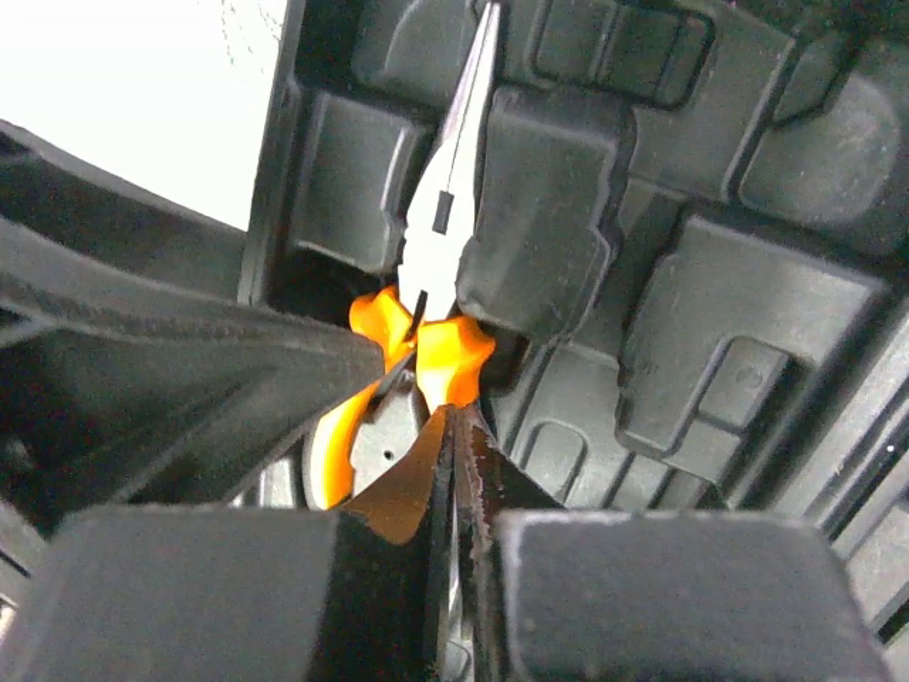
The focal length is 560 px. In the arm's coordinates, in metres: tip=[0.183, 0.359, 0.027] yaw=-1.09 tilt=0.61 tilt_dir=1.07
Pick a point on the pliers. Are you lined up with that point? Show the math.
Pliers: pixel (412, 318)
Spot straight below the gripper: (475, 393)
Gap right in the image ~ -0.014 m
Gap up in the image ~ 0.025 m
Image right, in the arm's axes = (cos(yaw), sin(yaw)) = (cos(-1.09), sin(-1.09)) = (0.462, -0.887)
Image up, in the arm's axes = (-sin(yaw), cos(yaw)) = (0.887, 0.462)
Move = gap right * image right + gap up * image up = -0.014 * (0.462, -0.887) + 0.025 * (0.887, 0.462) = (0.016, 0.024) m
New position = tip + move = (0.183, 0.359) + (0.016, 0.024) = (0.199, 0.383) m
Length of the move = sqrt(0.016**2 + 0.024**2) = 0.029 m
Lined up (within 0.02 m)? 0.029 >= 0.02, so no
